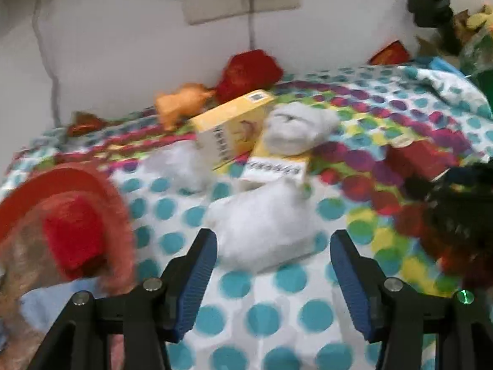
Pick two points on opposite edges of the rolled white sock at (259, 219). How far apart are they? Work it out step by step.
True span: about 5.5 cm
Endpoints: (248, 190), (277, 266)
Apparent span = sqrt((277 - 248)^2 + (266 - 190)^2) = 81 px
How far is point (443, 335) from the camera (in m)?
0.055
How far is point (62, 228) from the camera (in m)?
0.154
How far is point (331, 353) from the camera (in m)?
0.128
